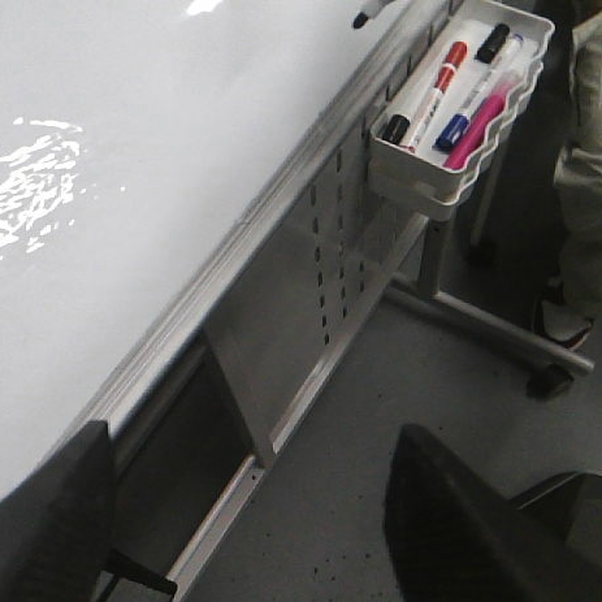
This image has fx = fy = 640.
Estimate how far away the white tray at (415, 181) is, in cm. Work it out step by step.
True size ~ 9.8 cm
Edges: (412, 73), (507, 136)
Size in pixels = sqrt((507 - 412)**2 + (136 - 73)**2) = 114 px
Depth = focal length * true size / size in pixels = 640 * 9.8 / 114 = 55.0 cm
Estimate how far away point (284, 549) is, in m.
1.036
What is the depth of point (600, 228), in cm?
82.7
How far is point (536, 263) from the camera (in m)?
1.231
